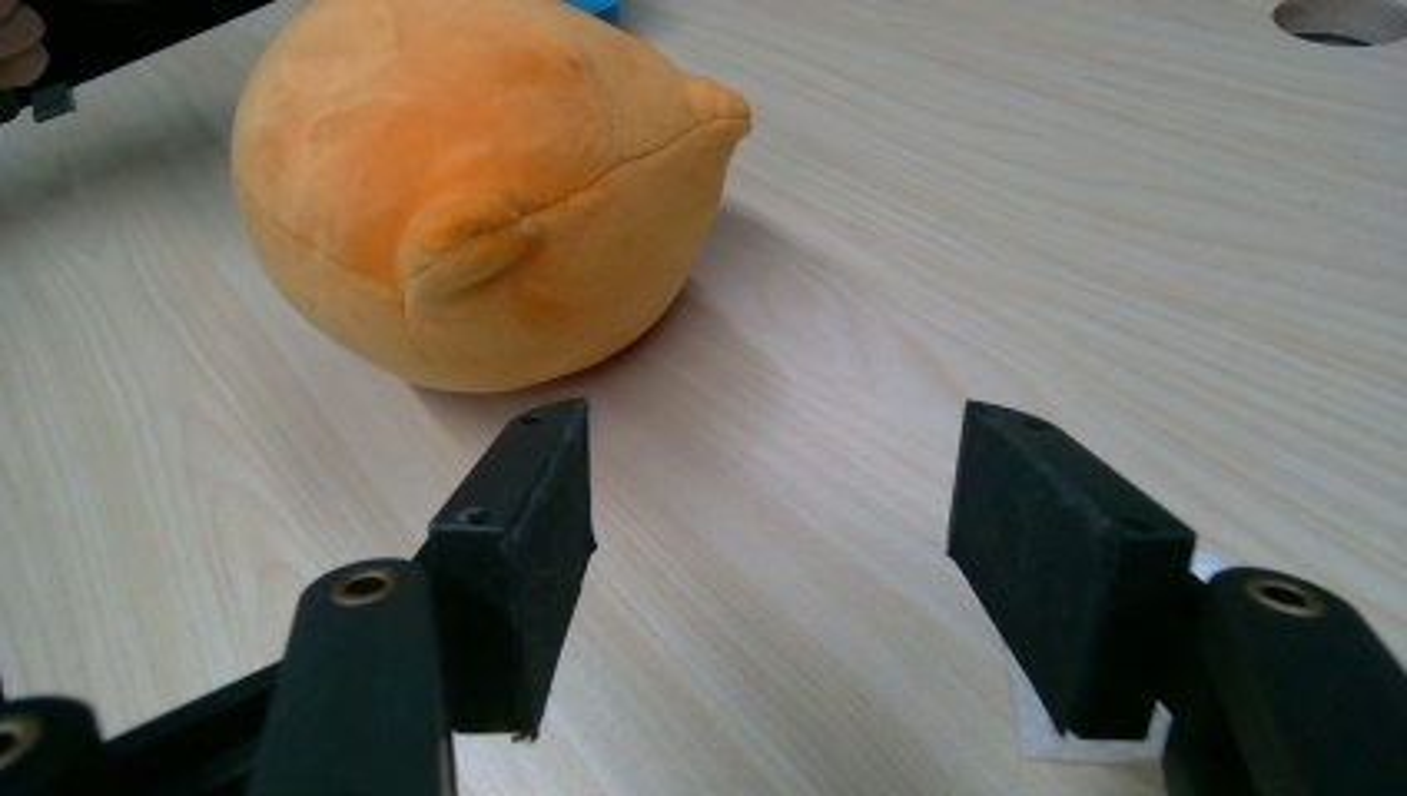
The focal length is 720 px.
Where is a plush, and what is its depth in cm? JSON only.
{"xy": [486, 150], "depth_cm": 15.9}
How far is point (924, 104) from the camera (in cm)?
30.5
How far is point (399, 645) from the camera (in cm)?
5.9
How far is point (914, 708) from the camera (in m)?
0.16
